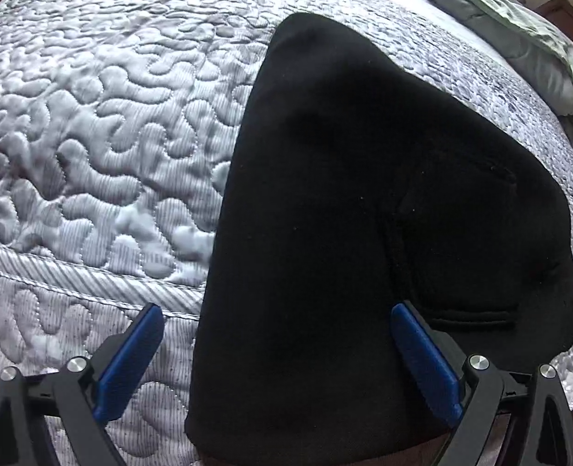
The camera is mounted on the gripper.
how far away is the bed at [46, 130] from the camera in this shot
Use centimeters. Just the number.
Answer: 11.6
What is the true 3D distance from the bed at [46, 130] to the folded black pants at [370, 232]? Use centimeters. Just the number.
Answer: 19.0
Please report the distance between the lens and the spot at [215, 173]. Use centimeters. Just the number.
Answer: 14.6
